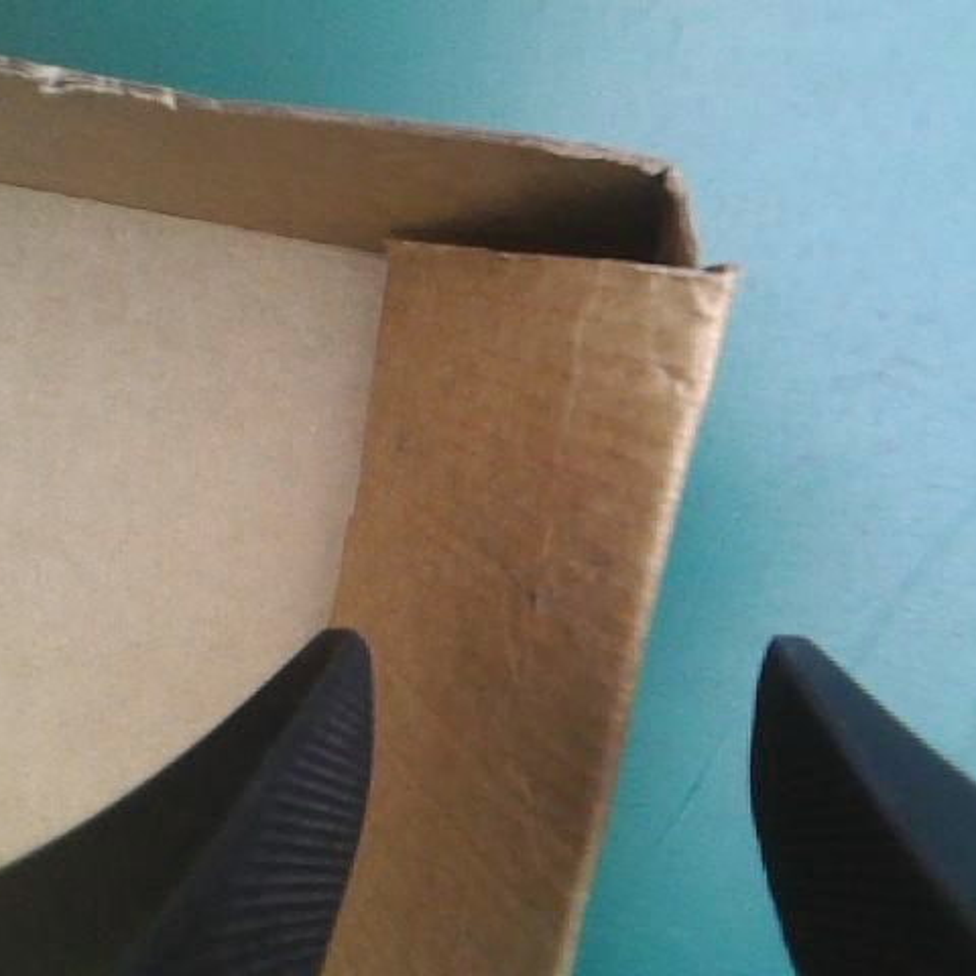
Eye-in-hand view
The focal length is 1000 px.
I need to know whether the box at (249, 364) is less than 60 mm from the hand's fingertips.
Answer:
no
